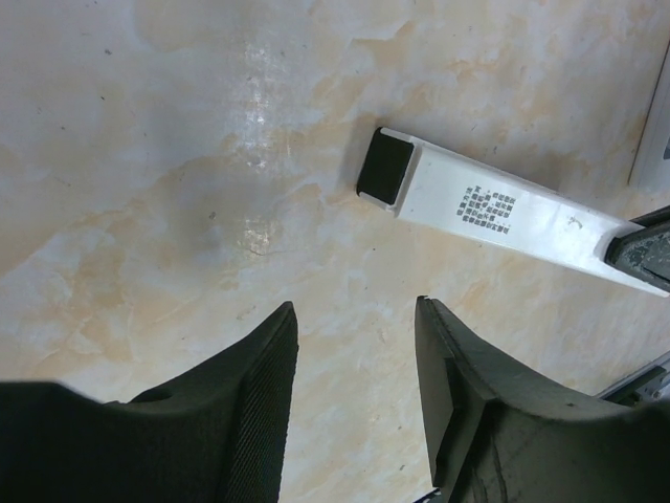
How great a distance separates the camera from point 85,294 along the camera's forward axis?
14.8 centimetres

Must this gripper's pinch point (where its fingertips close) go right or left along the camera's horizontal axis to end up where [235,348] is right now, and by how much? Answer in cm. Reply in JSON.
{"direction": "left", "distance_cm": 3.2}

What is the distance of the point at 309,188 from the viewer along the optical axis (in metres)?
0.175

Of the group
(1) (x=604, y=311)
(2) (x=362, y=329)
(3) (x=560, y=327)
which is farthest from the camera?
(1) (x=604, y=311)

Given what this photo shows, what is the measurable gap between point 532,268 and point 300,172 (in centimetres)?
18.7

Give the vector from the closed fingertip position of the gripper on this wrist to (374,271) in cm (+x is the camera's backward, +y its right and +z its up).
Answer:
(-6.4, 1.0, 1.0)

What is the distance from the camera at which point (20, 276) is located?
137 millimetres

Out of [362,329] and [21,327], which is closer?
[21,327]

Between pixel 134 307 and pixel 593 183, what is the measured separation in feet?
0.907

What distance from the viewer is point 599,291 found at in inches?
14.10

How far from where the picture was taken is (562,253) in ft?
0.643

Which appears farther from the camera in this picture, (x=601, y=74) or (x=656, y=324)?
(x=656, y=324)

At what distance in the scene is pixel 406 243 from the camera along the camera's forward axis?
21.6cm

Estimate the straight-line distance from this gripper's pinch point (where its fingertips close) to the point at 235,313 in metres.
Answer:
0.058

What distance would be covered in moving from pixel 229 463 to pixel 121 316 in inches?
4.25

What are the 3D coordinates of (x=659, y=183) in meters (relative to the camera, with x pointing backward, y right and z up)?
(-0.302, 0.228, 0.048)

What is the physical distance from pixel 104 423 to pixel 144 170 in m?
0.118

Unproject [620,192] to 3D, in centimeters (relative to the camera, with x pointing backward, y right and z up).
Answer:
(-30.9, 20.4, 4.2)

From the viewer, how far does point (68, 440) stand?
0.034 metres

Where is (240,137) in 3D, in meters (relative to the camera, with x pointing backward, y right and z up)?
(-0.153, -0.031, 0.038)

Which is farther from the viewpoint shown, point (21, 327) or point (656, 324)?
point (656, 324)

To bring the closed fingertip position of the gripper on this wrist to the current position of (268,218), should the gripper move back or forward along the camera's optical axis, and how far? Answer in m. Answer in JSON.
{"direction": "forward", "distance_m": 0.023}

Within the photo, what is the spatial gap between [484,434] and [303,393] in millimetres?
149

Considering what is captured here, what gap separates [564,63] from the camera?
0.223 metres

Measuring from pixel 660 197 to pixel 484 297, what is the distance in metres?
0.203

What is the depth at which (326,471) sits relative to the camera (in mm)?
257

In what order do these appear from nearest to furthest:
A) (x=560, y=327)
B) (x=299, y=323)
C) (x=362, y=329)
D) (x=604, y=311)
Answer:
(x=299, y=323) < (x=362, y=329) < (x=560, y=327) < (x=604, y=311)
